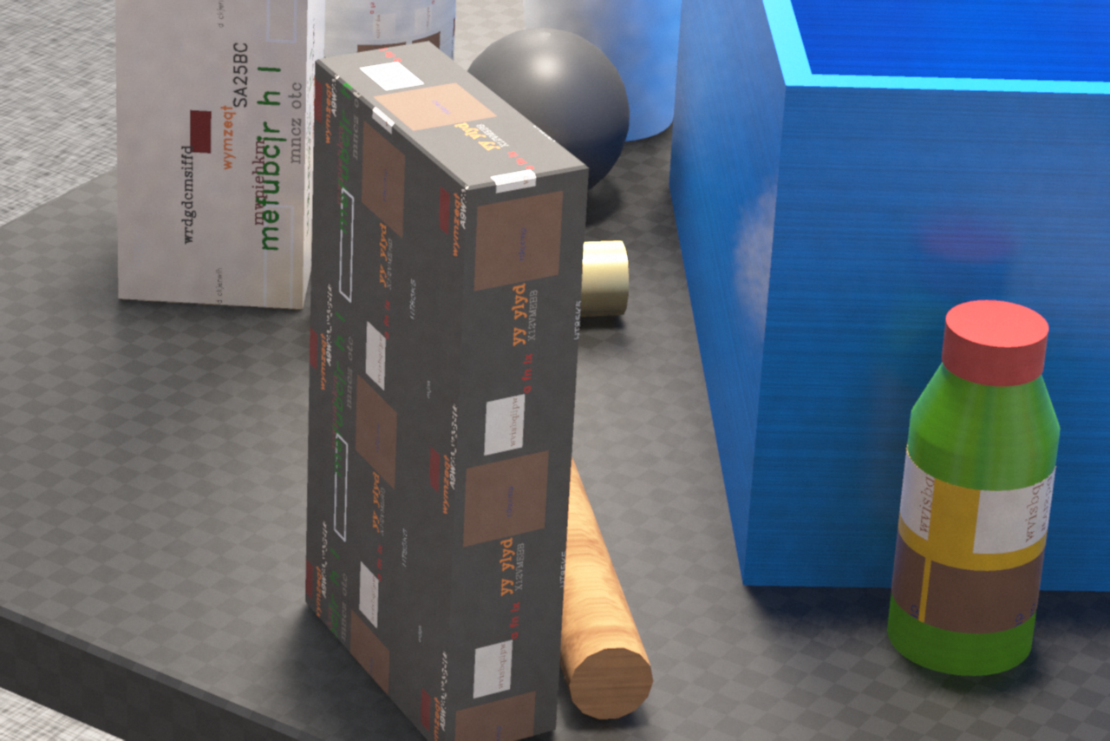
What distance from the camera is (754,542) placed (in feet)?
3.562

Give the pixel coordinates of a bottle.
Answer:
[976, 496]

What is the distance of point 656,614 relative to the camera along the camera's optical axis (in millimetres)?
1075

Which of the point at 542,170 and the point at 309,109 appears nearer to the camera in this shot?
the point at 542,170

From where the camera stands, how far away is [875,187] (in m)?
1.031

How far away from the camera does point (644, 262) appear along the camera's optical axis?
129.5 cm

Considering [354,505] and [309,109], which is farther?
[309,109]

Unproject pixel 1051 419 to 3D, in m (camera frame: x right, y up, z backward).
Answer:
(0.147, -0.014, -1.028)

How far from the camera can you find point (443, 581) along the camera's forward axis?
3.199 feet

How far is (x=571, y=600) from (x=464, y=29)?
502 mm

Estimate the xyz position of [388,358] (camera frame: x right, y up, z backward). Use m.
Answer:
(-0.047, 0.003, -0.980)

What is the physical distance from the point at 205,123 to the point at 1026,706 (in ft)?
1.199

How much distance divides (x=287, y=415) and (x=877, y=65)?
293mm

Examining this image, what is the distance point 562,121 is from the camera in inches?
50.96

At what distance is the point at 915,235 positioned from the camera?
1039 mm

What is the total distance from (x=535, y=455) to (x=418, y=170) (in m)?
0.088

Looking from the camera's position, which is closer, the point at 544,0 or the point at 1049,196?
the point at 1049,196

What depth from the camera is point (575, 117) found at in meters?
1.296
